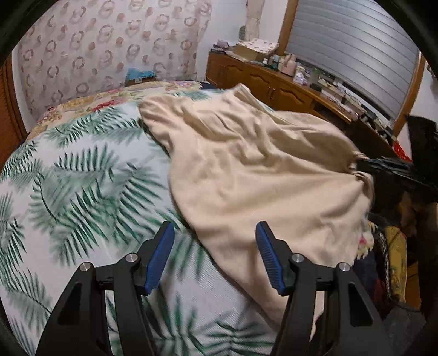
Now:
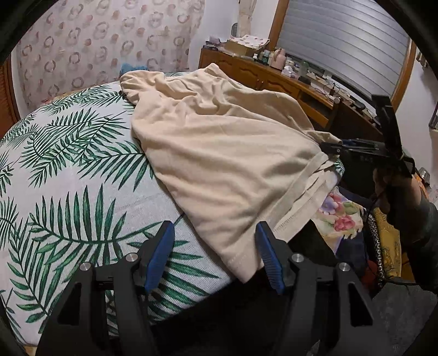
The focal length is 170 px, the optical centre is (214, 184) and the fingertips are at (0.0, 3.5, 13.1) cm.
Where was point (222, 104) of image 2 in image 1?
[270, 153]
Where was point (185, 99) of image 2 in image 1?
[229, 148]
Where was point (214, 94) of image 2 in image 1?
[259, 138]
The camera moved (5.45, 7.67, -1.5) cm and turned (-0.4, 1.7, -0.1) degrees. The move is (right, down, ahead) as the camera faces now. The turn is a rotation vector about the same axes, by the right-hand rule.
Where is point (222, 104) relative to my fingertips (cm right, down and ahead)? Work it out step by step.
In image 1: (270, 153)
Lens distortion: too large to triangulate
Depth by eye ≈ 22.3 cm
Right of the camera ≈ 1.2 cm
Down from the camera ≈ -11.5 cm
From the fingertips = (right, down, depth) - fingertips = (1.2, -11.5, 22.3) - (0.0, 3.5, 13.1) = (1.2, -15.0, 9.2) cm
Between the fingers? no
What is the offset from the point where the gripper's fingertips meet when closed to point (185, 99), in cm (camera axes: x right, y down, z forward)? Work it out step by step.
In image 1: (229, 148)
Lens distortion: too large to triangulate
Depth by eye ≈ 22.5 cm
Right of the camera ≈ -4.2 cm
Down from the camera ≈ -12.5 cm
From the fingertips = (right, down, depth) - fingertips = (-4.2, -12.5, 22.5) - (0.0, 3.5, 13.1) = (-4.2, -16.0, 9.4) cm
Between the fingers? no
